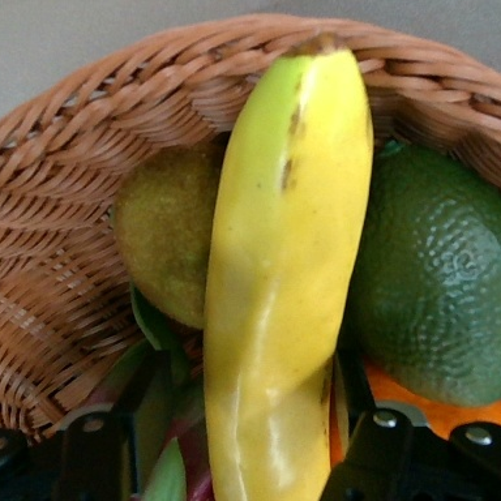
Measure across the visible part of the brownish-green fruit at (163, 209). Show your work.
True size: about 5.4 cm
Edge pixels: (152, 304), (171, 148)
Apparent size = sqrt((171 - 152)^2 + (304 - 148)^2) = 157 px
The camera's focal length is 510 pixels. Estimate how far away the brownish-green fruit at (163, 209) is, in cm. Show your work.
Depth = focal length * true size / apparent size = 510 * 5.4 / 157 = 17.5 cm
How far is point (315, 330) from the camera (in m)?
0.134
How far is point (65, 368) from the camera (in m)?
0.240
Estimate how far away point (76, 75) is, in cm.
14.2
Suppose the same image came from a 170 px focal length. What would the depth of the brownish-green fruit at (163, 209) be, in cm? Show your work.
Depth = focal length * true size / apparent size = 170 * 5.4 / 157 = 5.8 cm
